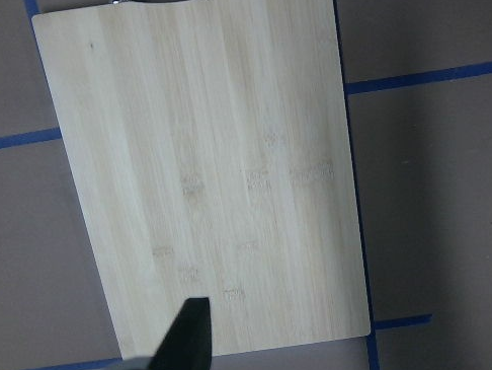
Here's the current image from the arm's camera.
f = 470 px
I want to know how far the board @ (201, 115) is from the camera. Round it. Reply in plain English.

Close to 0.40 meters.

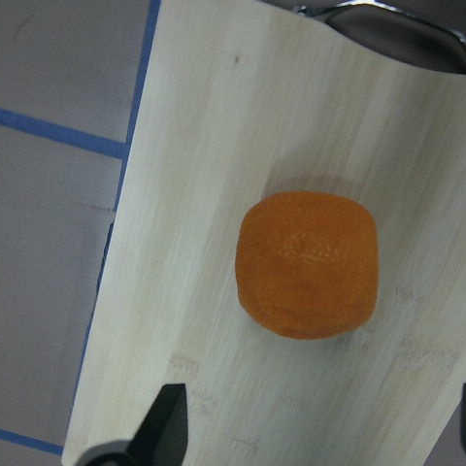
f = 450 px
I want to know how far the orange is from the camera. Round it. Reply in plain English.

Close to 0.19 meters.

